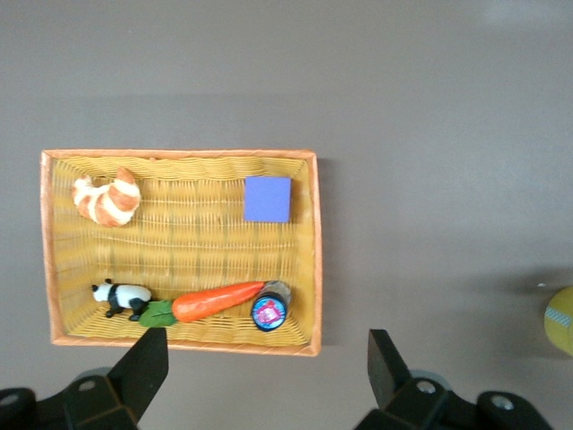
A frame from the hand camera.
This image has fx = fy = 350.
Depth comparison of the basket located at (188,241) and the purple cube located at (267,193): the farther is the basket.
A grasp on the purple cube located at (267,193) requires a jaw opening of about 6 cm.
